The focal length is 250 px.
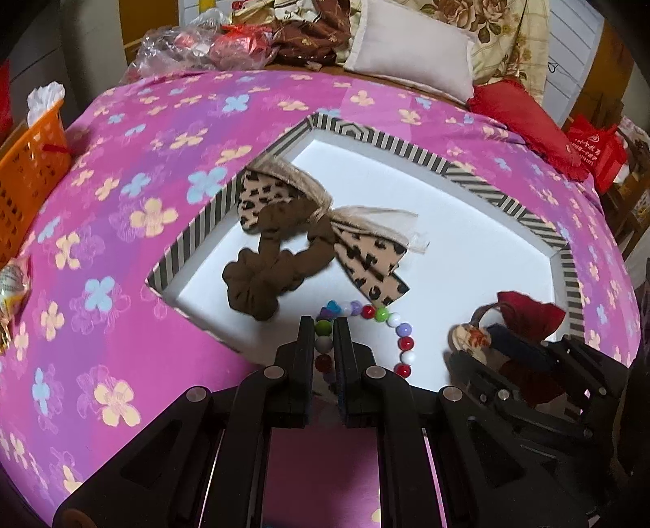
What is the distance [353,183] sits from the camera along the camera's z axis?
0.731 ft

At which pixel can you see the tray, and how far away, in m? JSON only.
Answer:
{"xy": [466, 177], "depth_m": 0.208}

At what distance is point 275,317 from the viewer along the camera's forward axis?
15.4 centimetres

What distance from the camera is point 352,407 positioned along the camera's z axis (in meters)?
0.066

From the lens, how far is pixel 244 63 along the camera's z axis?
43.5 cm

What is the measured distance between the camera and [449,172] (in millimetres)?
214

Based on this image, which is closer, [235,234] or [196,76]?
[235,234]

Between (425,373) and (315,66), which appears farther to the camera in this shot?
(315,66)

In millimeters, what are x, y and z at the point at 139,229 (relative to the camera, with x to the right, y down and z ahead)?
(-161, -32, 177)

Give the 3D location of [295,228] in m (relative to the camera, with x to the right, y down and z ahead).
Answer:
(-0.017, -0.025, 0.163)

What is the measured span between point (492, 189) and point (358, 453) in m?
0.254

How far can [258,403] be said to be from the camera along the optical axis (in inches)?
2.51

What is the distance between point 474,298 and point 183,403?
0.203 meters

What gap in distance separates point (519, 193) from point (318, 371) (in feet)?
1.209

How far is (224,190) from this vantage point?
15.9 centimetres

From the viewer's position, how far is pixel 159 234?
178 millimetres

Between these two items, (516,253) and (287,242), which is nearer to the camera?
(287,242)

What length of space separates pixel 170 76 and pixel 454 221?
66.0cm
